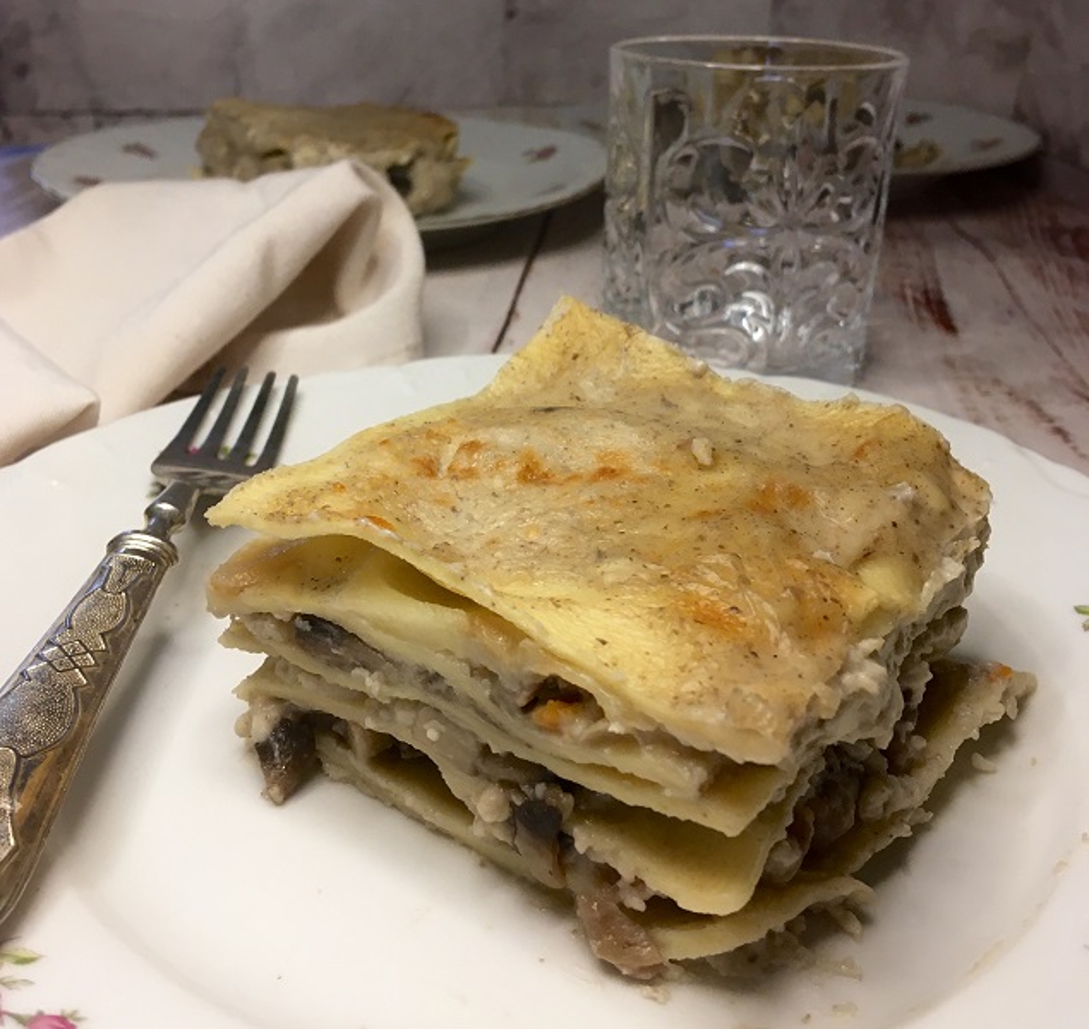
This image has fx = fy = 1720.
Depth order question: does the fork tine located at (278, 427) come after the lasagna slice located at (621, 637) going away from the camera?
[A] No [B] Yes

B

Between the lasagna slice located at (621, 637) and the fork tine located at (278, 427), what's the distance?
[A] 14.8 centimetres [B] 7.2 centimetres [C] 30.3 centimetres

A

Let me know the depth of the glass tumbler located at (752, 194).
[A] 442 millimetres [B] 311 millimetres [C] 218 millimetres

A

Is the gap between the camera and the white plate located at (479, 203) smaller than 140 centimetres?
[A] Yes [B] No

A

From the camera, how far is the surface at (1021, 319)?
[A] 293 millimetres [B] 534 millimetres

B

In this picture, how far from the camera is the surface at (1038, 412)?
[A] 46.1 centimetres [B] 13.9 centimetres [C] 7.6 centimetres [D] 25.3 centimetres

A

